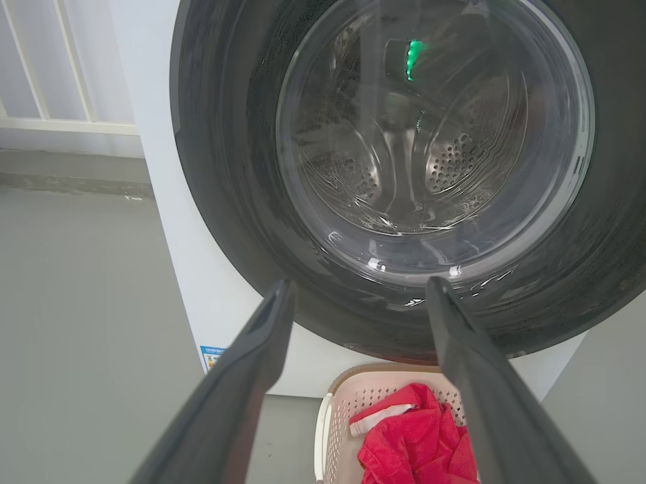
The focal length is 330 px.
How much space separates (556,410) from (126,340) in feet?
2.825

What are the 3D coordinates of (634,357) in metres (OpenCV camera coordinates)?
(0.793, 0.294, 0.716)

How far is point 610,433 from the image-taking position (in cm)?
55.1

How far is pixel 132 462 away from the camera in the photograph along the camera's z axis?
481mm

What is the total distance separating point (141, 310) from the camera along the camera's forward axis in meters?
0.727

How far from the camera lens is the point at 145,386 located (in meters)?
0.585

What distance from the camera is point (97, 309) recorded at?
2.367 feet

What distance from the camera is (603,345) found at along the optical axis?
0.746 m

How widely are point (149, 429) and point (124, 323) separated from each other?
248mm

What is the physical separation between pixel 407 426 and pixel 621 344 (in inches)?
28.68

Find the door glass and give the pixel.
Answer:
(435, 135)

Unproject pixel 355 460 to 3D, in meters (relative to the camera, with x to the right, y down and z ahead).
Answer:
(0.046, 0.309, 0.442)

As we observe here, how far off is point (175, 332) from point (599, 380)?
0.936m

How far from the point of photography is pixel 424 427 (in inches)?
17.98

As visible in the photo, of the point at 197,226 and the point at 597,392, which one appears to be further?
the point at 597,392

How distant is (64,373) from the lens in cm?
59.5
